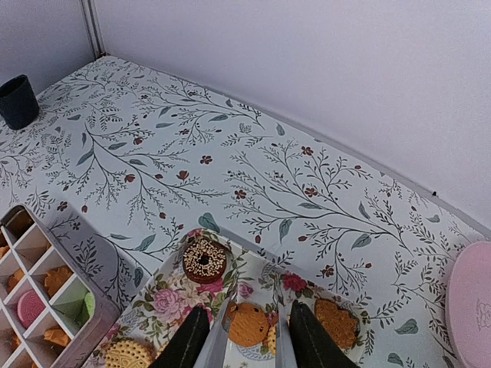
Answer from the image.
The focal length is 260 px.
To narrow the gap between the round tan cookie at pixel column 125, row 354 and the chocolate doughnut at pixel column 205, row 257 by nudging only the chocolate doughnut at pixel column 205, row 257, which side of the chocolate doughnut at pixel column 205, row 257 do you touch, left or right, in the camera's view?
Right.
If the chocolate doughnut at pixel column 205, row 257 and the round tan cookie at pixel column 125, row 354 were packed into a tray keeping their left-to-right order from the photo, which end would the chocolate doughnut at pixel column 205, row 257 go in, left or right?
Right.
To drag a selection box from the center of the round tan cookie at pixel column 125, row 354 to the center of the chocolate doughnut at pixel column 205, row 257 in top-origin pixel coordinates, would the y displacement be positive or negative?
Negative.
